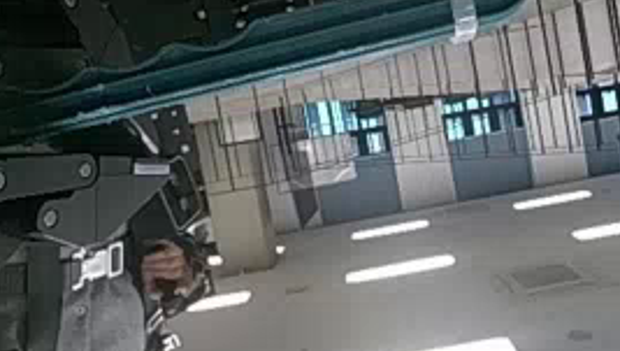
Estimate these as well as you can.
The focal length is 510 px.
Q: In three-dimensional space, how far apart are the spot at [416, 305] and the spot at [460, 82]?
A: Approx. 2.25 m
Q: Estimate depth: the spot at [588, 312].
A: Approx. 3.65 m
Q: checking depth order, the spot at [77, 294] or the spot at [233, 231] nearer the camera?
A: The spot at [77, 294]
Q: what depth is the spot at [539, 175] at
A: Approx. 8.23 m
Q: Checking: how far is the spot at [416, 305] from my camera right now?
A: Approx. 4.69 m
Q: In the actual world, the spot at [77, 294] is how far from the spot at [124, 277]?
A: Approx. 0.09 m
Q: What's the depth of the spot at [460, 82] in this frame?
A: Approx. 4.96 m
